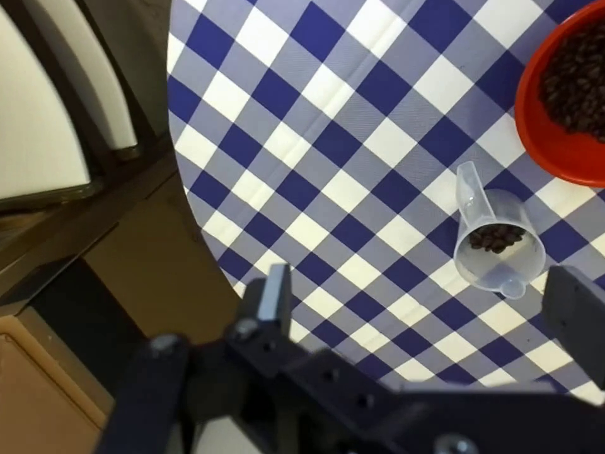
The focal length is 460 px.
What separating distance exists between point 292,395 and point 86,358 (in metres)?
1.07

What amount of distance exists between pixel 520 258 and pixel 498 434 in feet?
1.44

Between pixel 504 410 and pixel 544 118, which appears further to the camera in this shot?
pixel 544 118

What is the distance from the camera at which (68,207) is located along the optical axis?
0.94 meters

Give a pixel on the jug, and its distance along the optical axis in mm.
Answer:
(501, 207), 442 mm

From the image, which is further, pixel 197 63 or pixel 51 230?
pixel 51 230

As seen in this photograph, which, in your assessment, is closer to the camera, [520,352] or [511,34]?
[511,34]

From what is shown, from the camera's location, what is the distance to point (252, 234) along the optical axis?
2.038ft

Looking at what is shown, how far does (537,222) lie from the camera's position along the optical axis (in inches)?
19.46

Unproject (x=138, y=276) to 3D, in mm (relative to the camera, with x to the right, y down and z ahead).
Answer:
(-401, 121, 1157)

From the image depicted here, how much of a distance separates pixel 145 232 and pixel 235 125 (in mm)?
730

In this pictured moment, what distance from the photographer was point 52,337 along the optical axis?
961 millimetres

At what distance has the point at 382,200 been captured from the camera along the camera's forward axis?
536mm

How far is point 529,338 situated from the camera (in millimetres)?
583

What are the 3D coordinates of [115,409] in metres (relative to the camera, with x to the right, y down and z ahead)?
(-0.036, 0.035, 0.091)

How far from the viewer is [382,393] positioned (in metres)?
0.09

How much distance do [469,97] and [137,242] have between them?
93.1 cm

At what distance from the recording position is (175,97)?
54.2cm
